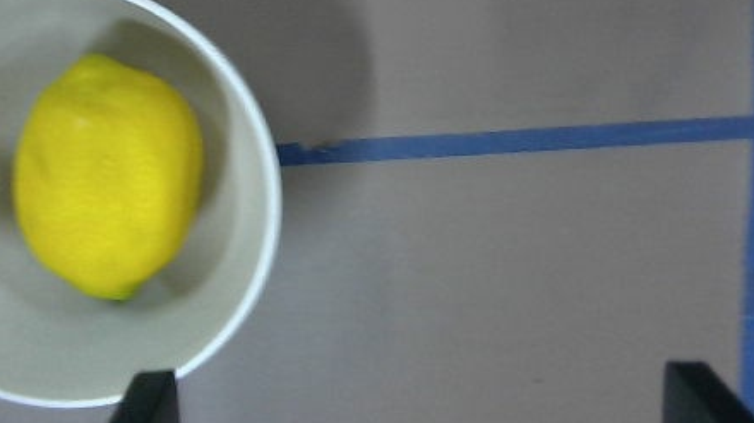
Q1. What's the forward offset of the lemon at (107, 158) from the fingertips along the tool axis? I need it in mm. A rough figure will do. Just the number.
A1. 113

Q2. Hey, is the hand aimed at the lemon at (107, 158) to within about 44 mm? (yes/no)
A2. no

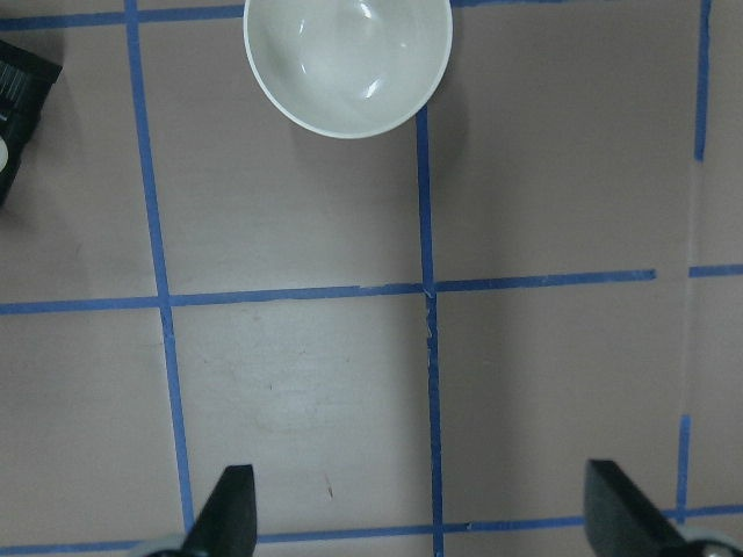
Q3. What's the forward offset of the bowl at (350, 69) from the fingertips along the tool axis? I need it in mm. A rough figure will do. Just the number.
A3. 319

